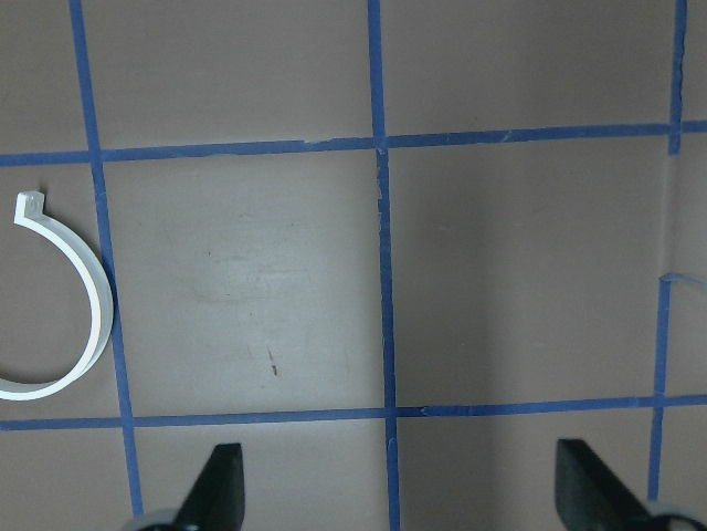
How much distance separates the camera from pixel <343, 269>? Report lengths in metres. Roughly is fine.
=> 0.44 metres
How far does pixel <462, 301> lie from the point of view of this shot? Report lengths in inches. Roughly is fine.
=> 18 inches
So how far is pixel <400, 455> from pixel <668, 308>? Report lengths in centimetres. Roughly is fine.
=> 27 centimetres
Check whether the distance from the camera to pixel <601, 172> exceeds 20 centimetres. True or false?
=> true
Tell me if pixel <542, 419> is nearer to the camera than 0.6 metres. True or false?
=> true
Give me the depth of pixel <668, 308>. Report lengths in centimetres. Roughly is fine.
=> 45 centimetres
